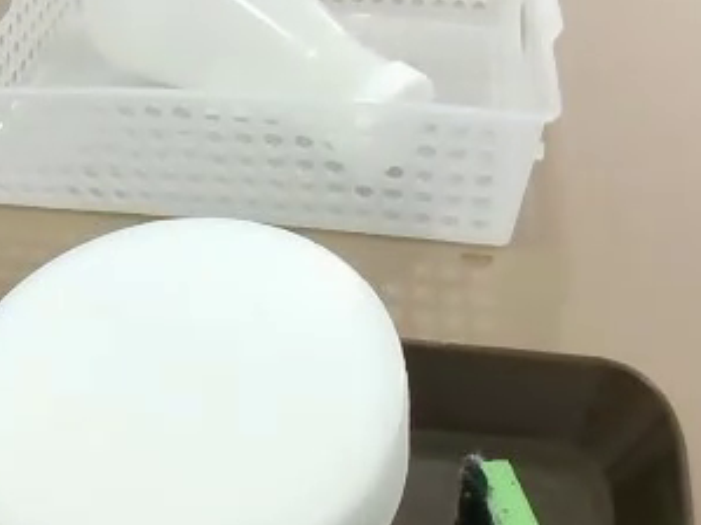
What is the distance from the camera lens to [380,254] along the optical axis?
0.35m

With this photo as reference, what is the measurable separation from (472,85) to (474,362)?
20.2cm

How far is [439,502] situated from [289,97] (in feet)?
0.50

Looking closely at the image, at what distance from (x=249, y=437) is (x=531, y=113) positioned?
23.6 cm

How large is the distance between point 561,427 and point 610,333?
0.06 metres

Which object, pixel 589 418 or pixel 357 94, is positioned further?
pixel 357 94

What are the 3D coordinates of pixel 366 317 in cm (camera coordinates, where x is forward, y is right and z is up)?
(9.5, 0.2, -0.6)

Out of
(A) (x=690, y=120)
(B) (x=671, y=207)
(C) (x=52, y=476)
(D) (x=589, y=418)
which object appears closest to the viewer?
(C) (x=52, y=476)

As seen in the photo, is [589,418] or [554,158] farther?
[554,158]

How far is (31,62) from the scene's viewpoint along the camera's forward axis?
0.46m

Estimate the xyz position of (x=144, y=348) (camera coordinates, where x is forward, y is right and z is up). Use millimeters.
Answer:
(90, -22, -9)

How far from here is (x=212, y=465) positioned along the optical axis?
8.0 cm

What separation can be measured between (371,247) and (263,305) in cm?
26.1

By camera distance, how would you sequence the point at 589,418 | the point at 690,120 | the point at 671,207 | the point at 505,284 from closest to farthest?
the point at 589,418, the point at 505,284, the point at 671,207, the point at 690,120

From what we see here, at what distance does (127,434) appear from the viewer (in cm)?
8.2

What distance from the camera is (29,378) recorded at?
8.7 centimetres

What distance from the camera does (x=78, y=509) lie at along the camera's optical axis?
0.247 feet

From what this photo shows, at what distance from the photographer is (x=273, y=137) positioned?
1.055ft

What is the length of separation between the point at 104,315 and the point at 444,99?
35.3 cm

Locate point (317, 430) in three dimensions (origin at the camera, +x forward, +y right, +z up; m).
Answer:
(0.084, -0.003, -0.017)

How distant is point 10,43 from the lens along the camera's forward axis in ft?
1.40

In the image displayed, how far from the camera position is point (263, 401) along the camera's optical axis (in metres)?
0.09

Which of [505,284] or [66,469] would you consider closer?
[66,469]
